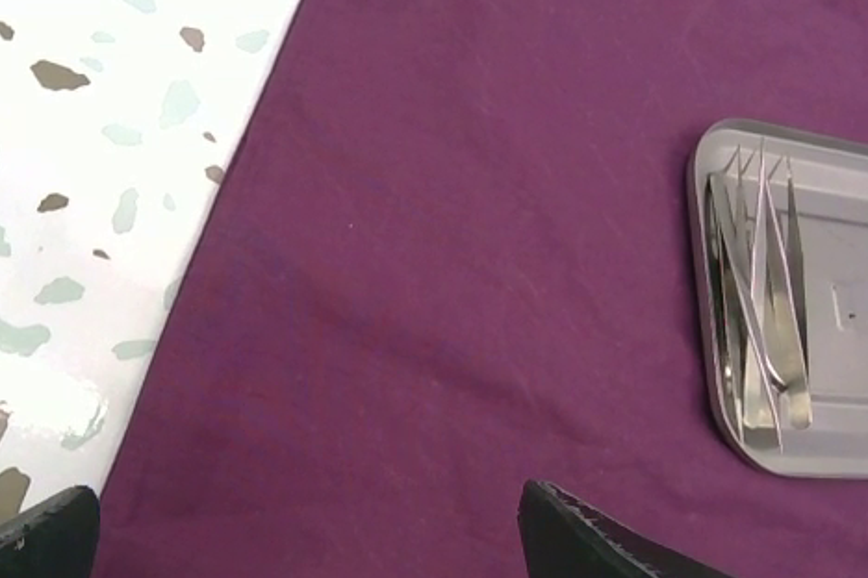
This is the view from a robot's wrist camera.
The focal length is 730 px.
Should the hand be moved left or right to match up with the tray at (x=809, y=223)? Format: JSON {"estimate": "right"}
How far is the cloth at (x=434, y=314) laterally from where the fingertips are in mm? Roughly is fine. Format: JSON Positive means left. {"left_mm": -41}
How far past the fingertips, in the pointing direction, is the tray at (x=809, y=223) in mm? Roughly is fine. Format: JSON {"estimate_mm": 199}
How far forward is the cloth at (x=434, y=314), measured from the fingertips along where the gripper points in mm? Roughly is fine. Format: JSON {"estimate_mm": 118}
